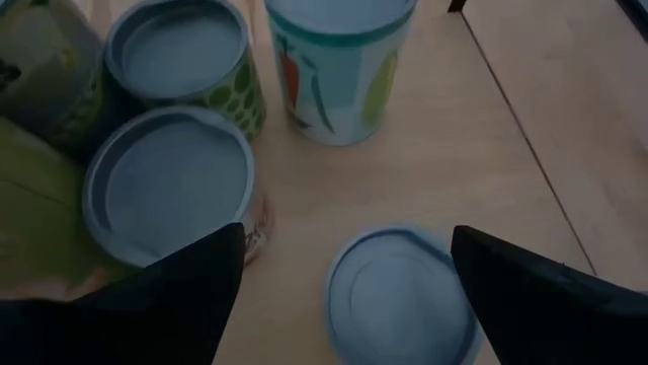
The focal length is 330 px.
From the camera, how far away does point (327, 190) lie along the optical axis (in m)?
0.188

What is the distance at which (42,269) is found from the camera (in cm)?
11.4

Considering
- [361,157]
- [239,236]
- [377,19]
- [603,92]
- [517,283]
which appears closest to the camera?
[517,283]

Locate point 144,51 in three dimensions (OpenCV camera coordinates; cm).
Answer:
(-8.7, -6.4, 15.6)

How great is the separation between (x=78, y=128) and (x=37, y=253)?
0.067 meters

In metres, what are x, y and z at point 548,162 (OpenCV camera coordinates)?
(0.156, -0.016, 0.229)

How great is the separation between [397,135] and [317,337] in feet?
0.403

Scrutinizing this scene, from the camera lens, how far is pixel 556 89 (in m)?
0.251

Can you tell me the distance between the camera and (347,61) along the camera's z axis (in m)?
0.131

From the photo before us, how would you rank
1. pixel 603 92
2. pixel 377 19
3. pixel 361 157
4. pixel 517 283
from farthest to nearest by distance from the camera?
pixel 603 92, pixel 361 157, pixel 377 19, pixel 517 283

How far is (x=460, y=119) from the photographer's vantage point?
207 millimetres

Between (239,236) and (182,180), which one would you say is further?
(182,180)

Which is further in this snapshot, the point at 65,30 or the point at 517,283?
the point at 65,30

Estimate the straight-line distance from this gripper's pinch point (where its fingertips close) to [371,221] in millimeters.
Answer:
74

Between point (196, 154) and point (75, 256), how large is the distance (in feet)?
0.196

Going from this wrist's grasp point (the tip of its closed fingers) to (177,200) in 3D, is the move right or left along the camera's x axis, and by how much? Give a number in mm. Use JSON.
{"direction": "left", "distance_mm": 69}

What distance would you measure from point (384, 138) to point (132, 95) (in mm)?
135

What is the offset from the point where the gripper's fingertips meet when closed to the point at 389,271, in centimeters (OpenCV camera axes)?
(1.8, 1.9, 3.5)

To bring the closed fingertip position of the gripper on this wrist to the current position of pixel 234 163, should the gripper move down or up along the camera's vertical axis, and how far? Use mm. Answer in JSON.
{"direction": "up", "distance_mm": 28}

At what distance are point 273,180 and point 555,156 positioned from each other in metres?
0.198

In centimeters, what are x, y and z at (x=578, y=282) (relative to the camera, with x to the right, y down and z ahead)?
(5.3, 2.0, 6.8)

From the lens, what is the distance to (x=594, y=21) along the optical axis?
283 millimetres

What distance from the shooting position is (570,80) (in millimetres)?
255

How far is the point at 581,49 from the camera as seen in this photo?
0.878 ft

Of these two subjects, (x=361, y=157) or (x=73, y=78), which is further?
(x=361, y=157)

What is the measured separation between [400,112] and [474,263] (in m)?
0.133

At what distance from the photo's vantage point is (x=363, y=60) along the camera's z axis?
13.2 cm
